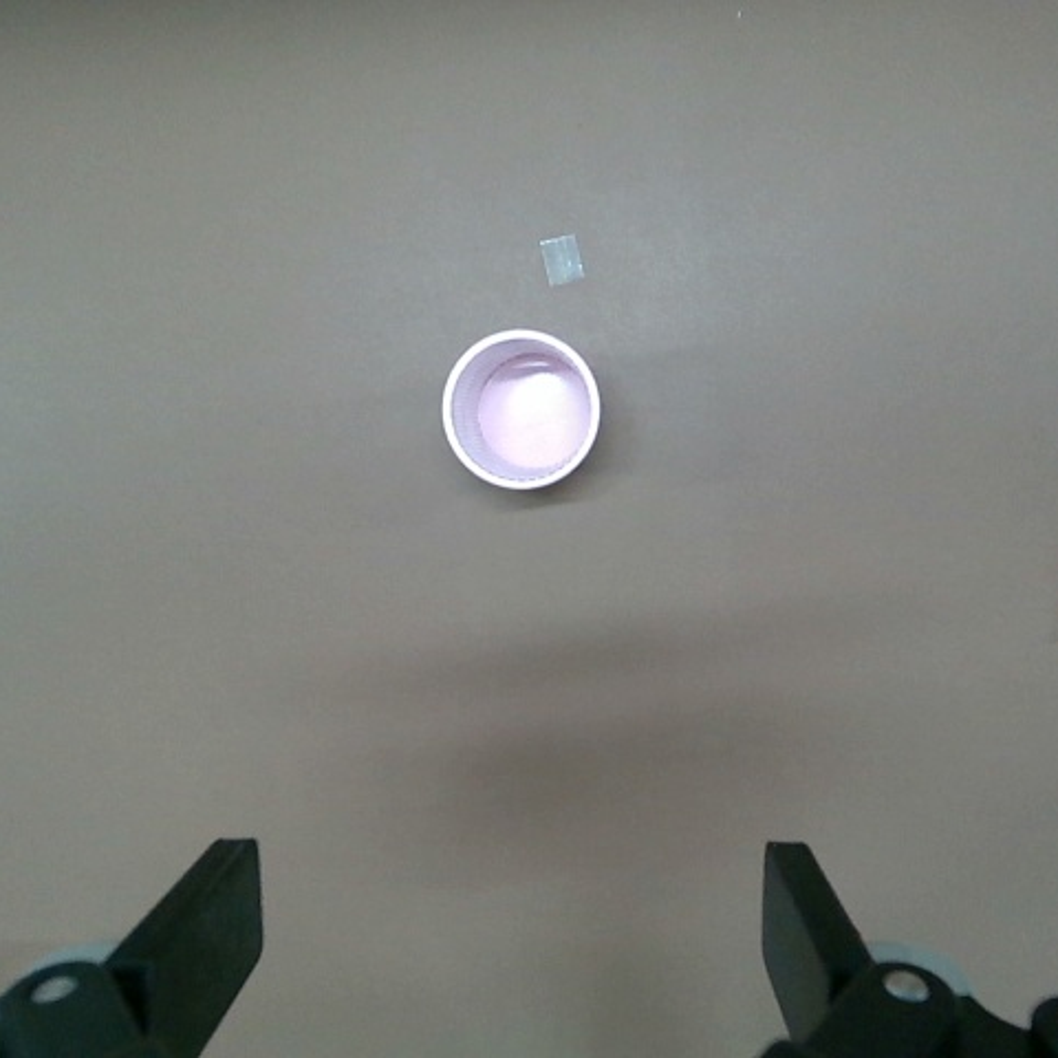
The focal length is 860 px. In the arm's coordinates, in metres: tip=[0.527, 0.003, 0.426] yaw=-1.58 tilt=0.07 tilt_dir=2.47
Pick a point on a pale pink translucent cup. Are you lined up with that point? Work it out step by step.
Pale pink translucent cup: pixel (521, 395)
Spot straight below the gripper: (582, 538)
Error right in the image: about -0.039 m
Error up in the image: about 0.099 m
Image right, in the arm's axes = (cos(yaw), sin(yaw)) = (cos(-1.58), sin(-1.58)) = (-0.009, -1.000)
Image up, in the arm's axes = (-sin(yaw), cos(yaw)) = (1.000, -0.009)
Move = error right * image right + error up * image up = -0.039 * (-0.009, -1.000) + 0.099 * (1.000, -0.009) = (0.099, 0.038) m
New position = tip + move = (0.527, 0.003) + (0.099, 0.038) = (0.626, 0.041) m
Length of the move = sqrt(0.099^2 + 0.038^2) = 0.106 m
Lined up (within 0.02 m)? 0.106 >= 0.02, so no
